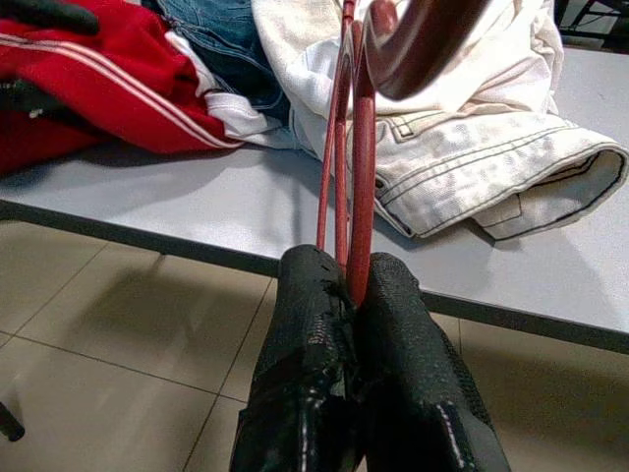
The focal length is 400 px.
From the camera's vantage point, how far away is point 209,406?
0.862 meters

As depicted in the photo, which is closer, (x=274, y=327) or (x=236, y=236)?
(x=274, y=327)

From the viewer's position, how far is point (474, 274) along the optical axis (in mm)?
230

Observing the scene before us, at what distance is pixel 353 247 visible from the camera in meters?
0.075

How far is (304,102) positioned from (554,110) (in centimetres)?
23.8

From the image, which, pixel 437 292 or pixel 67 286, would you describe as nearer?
pixel 437 292

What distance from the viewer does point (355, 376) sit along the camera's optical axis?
62mm

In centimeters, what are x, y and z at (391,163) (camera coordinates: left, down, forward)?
(-4.5, -3.9, 22.6)

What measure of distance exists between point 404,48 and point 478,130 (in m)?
0.181

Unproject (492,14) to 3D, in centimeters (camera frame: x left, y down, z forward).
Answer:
(-13.1, -15.8, 28.7)

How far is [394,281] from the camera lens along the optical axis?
7.6cm

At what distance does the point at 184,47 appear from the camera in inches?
12.17

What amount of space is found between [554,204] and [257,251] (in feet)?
0.556

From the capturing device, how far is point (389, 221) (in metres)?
0.242

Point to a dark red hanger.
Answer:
(362, 167)

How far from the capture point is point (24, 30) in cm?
24.1

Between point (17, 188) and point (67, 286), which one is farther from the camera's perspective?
point (67, 286)

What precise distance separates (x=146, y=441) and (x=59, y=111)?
764 millimetres
